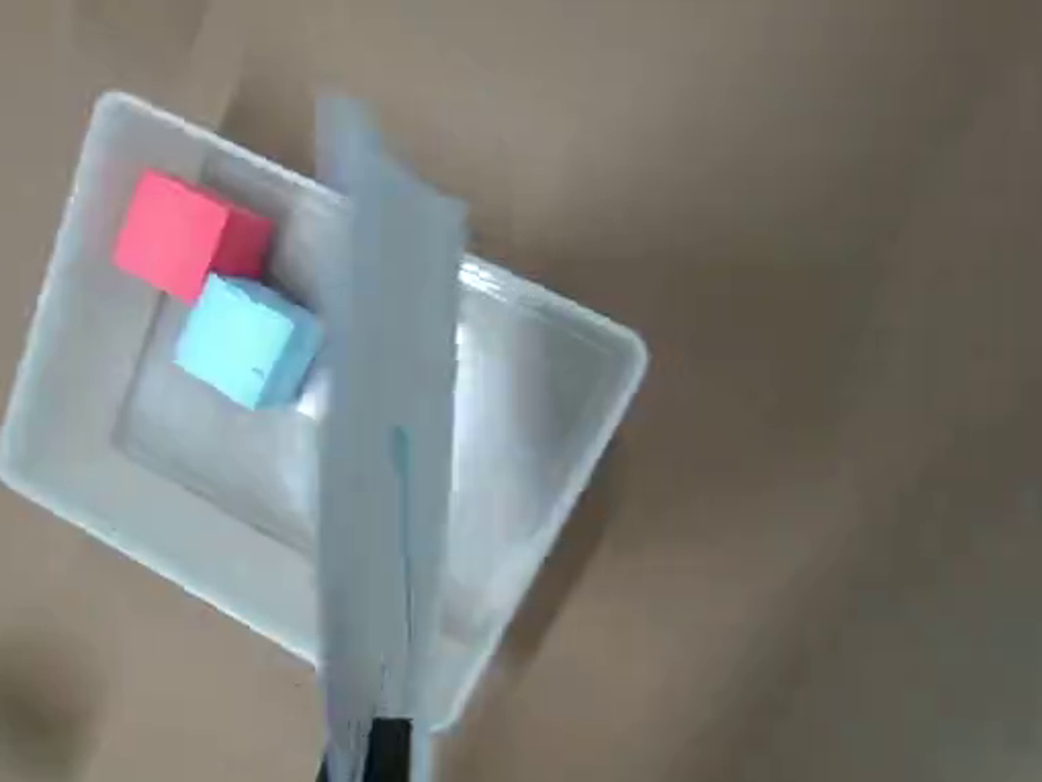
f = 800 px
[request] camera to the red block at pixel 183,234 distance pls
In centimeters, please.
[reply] 46.7 centimeters
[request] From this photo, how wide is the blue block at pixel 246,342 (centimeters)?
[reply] 8.0 centimeters
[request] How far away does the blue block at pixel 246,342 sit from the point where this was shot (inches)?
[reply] 18.6 inches
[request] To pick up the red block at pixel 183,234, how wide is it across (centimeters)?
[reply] 8.7 centimeters
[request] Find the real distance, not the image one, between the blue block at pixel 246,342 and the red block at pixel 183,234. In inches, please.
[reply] 2.9 inches
